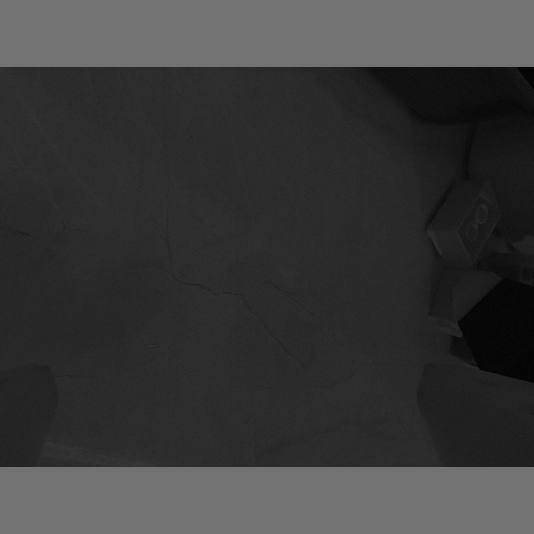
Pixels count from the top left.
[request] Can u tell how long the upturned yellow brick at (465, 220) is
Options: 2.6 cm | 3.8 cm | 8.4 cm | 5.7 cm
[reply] 5.7 cm
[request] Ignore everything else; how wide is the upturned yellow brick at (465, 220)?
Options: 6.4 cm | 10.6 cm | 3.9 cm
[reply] 3.9 cm
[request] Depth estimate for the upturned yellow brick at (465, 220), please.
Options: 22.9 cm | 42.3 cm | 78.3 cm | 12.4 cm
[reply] 22.9 cm
